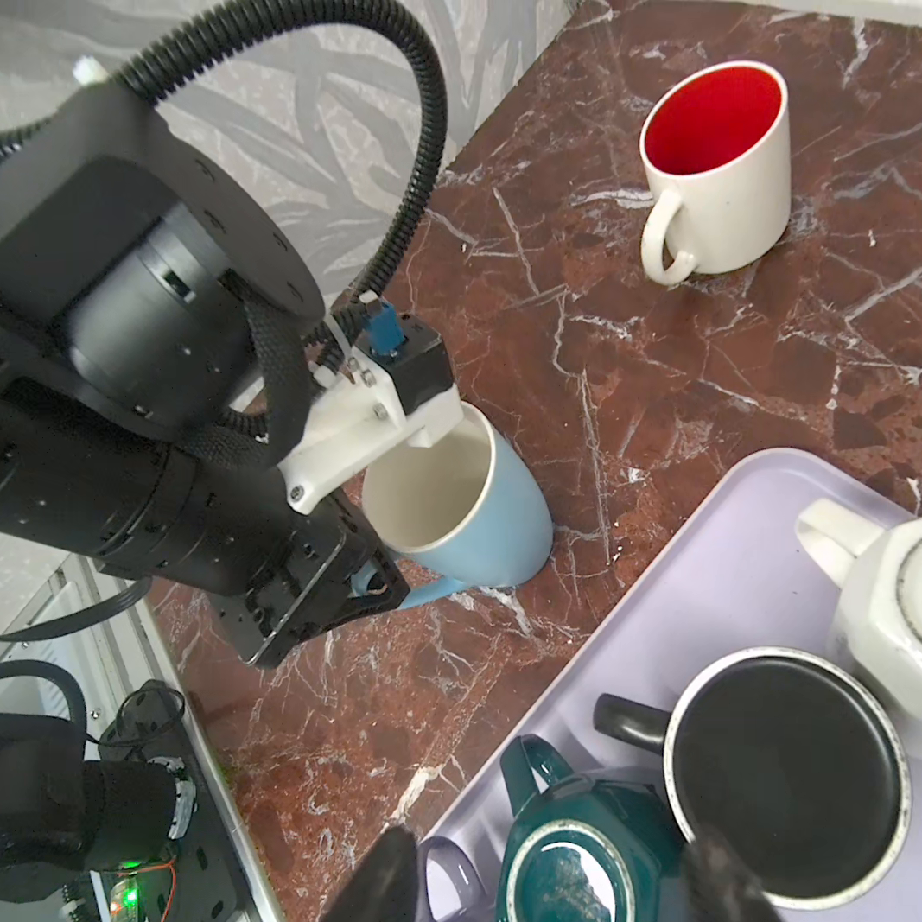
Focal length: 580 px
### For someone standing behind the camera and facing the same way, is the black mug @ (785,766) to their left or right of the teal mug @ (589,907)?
right

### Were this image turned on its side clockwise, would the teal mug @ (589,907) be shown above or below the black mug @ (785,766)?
above

